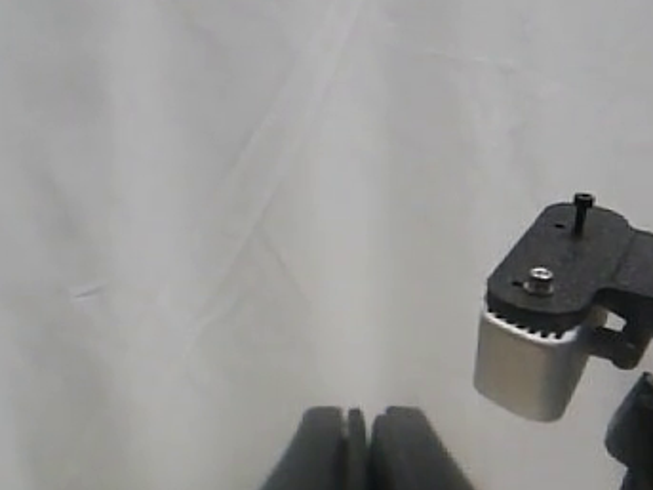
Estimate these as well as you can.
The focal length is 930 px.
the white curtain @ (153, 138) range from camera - 0.588 meters
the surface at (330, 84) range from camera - 0.616 meters
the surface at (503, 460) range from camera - 0.680 meters
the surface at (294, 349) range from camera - 0.627 meters
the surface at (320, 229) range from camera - 0.625 meters
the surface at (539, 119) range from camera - 0.661 meters
